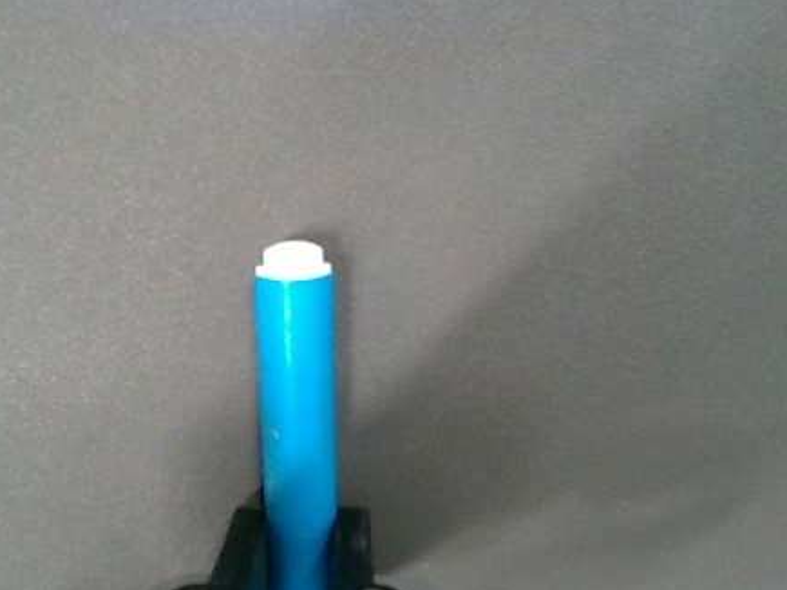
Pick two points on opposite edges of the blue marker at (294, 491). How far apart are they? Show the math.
Physical size ≈ 1.5 cm
Endpoints: (264, 492), (334, 491)
Size in the image = √((334 − 264)² + (492 − 491)²) = 70 px
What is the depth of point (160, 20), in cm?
13.6
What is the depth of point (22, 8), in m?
0.135
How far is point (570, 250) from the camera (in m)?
0.146
